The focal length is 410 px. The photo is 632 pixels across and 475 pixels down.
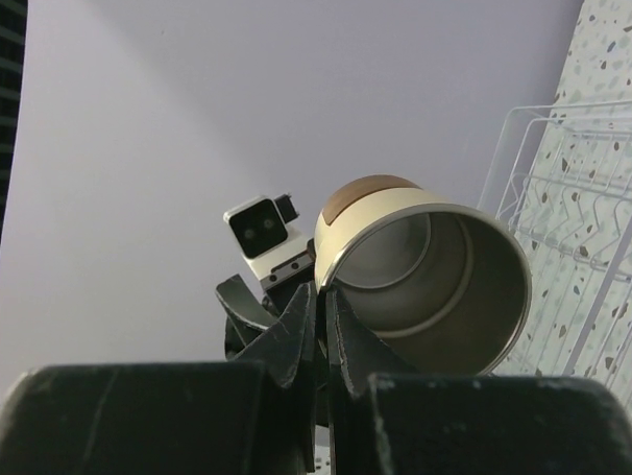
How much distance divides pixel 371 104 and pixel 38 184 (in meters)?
0.61

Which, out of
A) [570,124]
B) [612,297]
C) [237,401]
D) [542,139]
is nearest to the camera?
[237,401]

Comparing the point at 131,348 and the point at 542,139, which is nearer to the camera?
the point at 542,139

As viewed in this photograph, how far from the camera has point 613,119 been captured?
1.841 ft

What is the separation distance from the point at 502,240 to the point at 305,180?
622 millimetres

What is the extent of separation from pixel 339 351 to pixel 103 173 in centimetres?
76.9

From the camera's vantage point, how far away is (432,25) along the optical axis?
719 mm

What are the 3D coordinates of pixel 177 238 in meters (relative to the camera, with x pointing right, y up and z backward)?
(-0.255, -0.002, -0.764)

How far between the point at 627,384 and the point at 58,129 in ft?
3.03

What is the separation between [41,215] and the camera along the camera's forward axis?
74.5cm

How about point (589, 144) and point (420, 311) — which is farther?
point (589, 144)

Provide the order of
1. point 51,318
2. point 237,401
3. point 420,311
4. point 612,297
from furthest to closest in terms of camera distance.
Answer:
point 51,318 → point 612,297 → point 420,311 → point 237,401

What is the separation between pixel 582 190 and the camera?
598 millimetres

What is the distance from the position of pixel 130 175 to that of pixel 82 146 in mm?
94

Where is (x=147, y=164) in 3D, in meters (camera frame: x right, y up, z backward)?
(-0.300, 0.130, -0.737)

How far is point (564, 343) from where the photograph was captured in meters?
0.57

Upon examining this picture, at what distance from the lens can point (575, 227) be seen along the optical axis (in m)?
0.60

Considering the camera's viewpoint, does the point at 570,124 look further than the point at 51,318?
No

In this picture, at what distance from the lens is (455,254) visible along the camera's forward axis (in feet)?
0.62

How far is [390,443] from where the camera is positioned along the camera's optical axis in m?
0.03

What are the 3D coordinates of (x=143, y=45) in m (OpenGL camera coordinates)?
(-0.294, 0.326, -0.704)

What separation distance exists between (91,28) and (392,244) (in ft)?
2.42

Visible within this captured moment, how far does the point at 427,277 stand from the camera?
19.7cm
